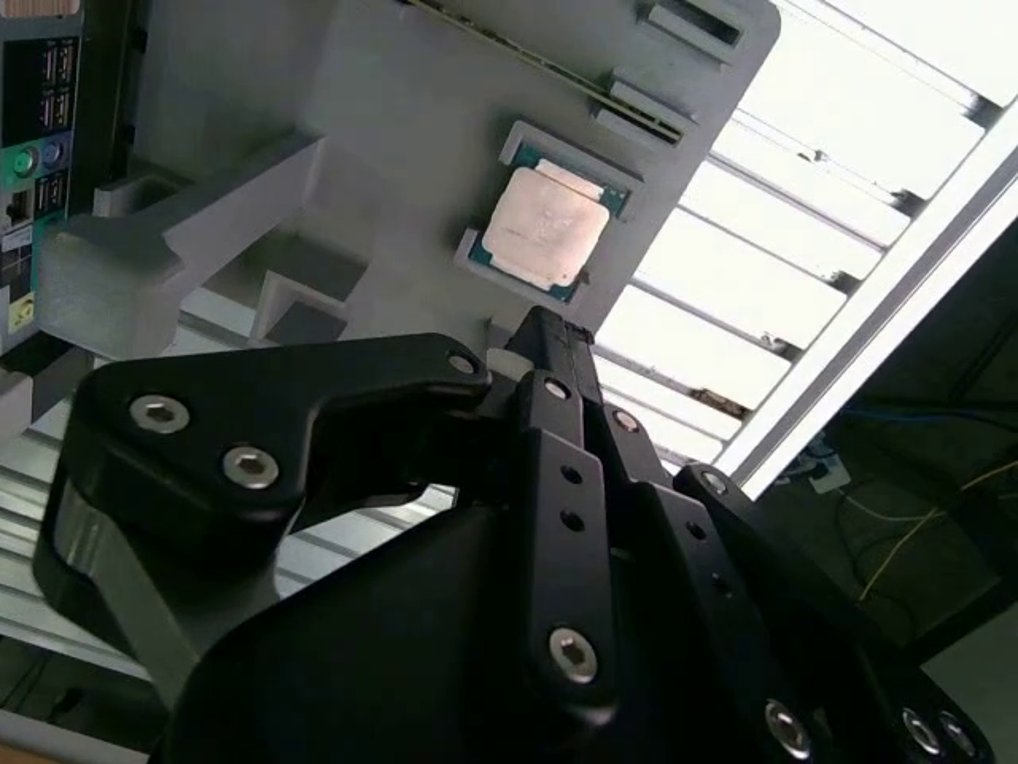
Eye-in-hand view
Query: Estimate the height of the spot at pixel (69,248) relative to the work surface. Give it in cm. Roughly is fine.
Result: 14
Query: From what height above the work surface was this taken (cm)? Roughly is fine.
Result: 27
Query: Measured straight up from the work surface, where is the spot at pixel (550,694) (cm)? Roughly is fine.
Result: 24
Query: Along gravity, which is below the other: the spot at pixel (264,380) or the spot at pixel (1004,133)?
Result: spot at pixel (1004,133)
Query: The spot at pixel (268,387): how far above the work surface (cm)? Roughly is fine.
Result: 20
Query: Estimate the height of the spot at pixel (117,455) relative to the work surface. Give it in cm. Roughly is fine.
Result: 22
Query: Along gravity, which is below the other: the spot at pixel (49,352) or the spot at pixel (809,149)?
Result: spot at pixel (809,149)
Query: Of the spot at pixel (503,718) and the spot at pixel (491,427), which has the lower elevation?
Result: spot at pixel (491,427)
